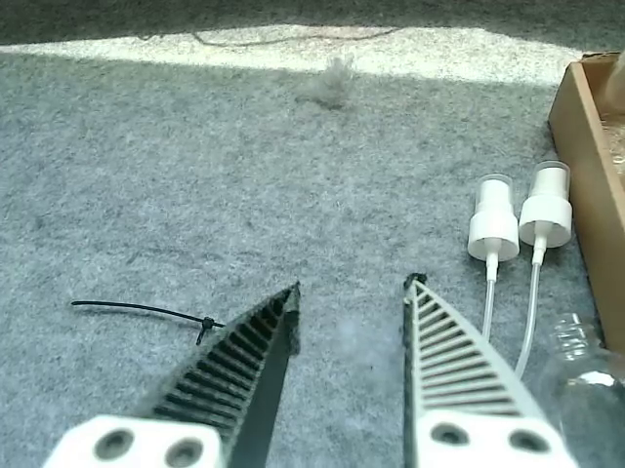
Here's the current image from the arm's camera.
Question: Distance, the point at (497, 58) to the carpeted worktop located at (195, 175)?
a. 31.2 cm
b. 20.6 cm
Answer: b

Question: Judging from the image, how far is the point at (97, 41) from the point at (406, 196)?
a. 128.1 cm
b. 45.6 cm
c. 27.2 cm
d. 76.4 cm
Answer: c

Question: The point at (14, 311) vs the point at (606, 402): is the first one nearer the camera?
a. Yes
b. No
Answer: b

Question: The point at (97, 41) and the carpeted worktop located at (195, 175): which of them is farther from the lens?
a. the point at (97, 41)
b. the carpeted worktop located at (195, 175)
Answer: a

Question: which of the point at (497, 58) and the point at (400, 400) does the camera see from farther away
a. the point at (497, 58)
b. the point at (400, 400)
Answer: a

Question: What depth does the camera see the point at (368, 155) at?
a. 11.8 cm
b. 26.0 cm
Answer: b

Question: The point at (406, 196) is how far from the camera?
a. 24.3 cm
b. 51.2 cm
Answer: a

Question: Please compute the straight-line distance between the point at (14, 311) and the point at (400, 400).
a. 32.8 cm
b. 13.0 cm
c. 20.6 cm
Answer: c

